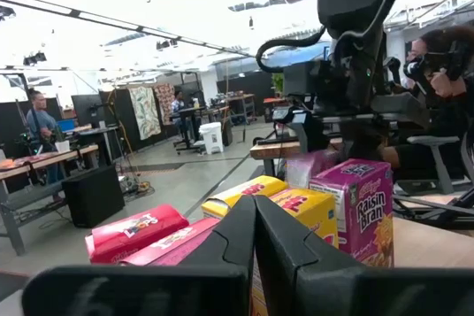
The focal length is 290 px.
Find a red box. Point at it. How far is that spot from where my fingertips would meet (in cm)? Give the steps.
Where the fingertips would meet: pixel (256, 209), depth ≈ 11.0 cm
Red box: pixel (118, 239), depth ≈ 20.4 cm
Forward = object depth - fingertip depth = 20.4 - 11.0 = 9.4 cm
Right of the fingertips ≈ -9.0 cm
Down from the fingertips ≈ 3.8 cm
Straight-line distance = √(forward² + right² + down²) = √(9.4² + (-9.0)² + 3.8²) = 13.6 cm
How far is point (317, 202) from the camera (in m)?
0.215
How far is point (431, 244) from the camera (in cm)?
33.6
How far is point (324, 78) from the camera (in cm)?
29.9
